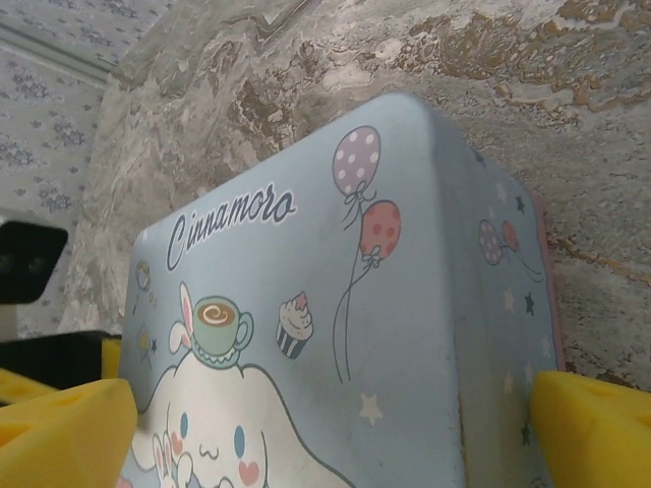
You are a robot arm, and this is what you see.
What's the camera depth reading for the surface at [165, 138] (inches)?
Answer:
16.2 in.
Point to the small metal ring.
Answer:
Not found.
